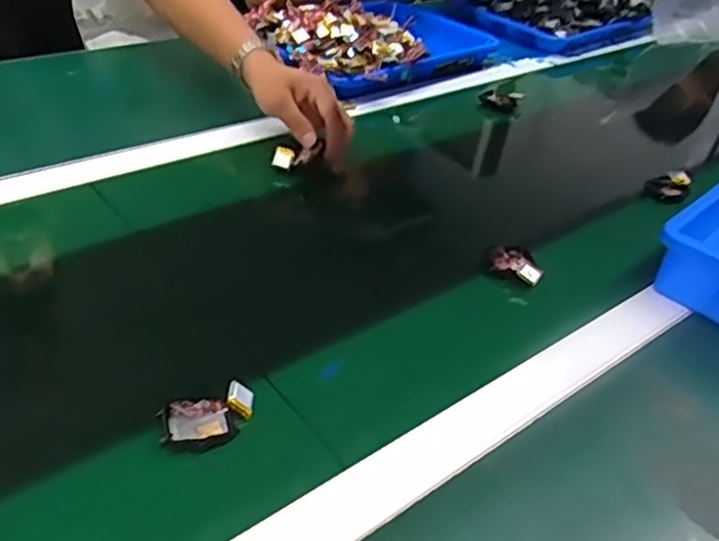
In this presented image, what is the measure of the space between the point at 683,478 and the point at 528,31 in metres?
0.846

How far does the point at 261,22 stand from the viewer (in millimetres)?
930

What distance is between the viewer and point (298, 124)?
693 mm

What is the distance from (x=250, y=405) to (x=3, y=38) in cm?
77.0

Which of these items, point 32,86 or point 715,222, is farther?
point 32,86

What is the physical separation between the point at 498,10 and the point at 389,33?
346 millimetres

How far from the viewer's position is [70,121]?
0.877m

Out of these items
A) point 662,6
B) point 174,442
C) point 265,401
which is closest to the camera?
point 174,442

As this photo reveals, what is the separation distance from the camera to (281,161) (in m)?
0.689

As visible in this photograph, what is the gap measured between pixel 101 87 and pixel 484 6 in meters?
0.684

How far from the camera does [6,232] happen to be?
1099 millimetres

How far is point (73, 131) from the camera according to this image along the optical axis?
0.878m

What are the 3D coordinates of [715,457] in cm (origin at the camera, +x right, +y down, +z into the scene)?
(23.9, 12.6, 45.3)

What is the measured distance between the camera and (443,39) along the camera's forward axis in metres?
1.064

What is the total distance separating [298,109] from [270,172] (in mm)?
72

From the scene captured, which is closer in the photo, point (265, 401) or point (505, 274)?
point (265, 401)

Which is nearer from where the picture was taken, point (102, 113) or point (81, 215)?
point (102, 113)

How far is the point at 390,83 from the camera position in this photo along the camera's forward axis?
2.811 ft

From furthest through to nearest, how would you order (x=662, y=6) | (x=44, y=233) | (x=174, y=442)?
(x=662, y=6) > (x=44, y=233) > (x=174, y=442)

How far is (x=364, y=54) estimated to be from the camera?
0.873 meters

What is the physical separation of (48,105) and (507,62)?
2.153ft

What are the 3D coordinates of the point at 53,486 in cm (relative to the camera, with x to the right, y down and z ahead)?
(-17.2, 12.1, 35.7)

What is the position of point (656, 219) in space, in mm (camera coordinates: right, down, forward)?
(328, -55, 755)
